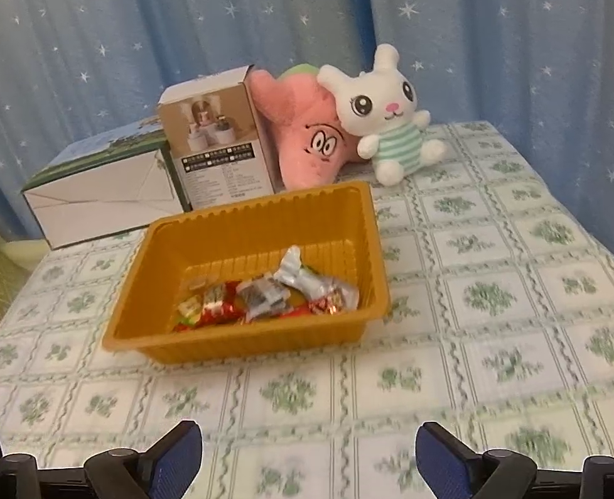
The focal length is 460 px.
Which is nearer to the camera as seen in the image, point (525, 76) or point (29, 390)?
point (29, 390)

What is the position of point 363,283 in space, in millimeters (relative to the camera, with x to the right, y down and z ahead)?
(56, 33, 464)

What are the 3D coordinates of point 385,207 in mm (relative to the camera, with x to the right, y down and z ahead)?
(102, -56, 606)

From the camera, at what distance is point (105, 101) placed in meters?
0.99

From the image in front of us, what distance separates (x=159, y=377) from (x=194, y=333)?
0.09m

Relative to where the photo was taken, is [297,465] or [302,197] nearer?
[297,465]

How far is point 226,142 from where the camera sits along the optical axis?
0.66 metres

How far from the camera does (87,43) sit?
902 mm

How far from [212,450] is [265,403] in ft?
0.20

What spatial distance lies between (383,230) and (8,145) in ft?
3.90

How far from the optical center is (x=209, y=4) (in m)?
0.82

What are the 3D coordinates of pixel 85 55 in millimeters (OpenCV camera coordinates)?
(-496, -457, 923)

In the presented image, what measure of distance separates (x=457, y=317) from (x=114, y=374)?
0.36 meters

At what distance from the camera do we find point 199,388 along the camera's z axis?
16.82 inches

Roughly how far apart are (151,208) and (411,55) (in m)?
0.50

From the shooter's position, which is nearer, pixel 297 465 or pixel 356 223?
pixel 297 465

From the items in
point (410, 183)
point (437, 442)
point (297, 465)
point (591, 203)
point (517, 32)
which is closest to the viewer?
point (437, 442)

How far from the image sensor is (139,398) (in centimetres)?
43.1

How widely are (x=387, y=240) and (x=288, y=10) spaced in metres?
0.49

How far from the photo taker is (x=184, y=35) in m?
0.90

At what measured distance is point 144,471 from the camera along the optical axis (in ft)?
0.28

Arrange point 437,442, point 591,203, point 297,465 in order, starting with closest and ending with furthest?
1. point 437,442
2. point 297,465
3. point 591,203

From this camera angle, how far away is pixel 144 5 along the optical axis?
87.2 centimetres
